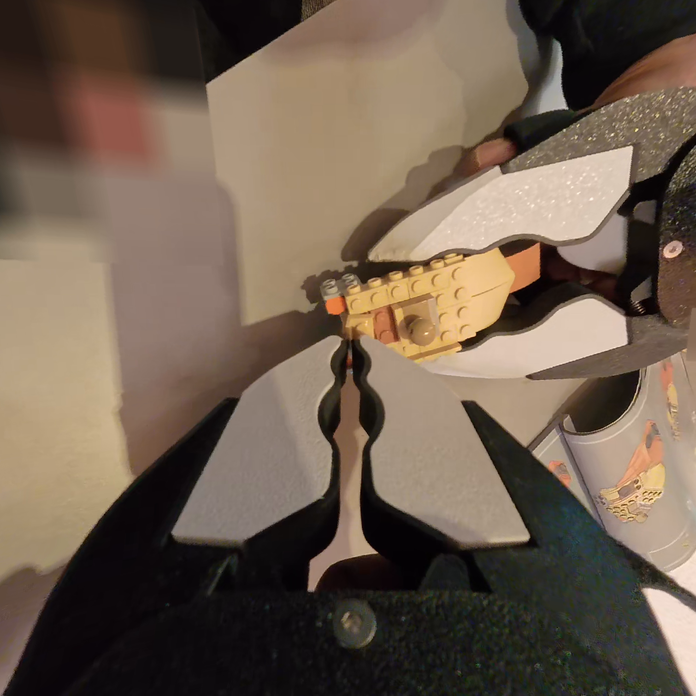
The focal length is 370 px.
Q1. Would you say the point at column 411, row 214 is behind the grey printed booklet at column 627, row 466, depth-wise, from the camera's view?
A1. No

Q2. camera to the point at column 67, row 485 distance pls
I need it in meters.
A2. That's 0.141 m.

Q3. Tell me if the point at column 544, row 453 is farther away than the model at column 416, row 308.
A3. Yes

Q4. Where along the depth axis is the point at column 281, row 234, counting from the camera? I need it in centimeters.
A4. Maybe 17.2 cm.

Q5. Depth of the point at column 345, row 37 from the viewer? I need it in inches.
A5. Depth: 7.2 in.

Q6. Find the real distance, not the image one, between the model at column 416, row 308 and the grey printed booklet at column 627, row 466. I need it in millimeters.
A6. About 191 mm, straight-line.

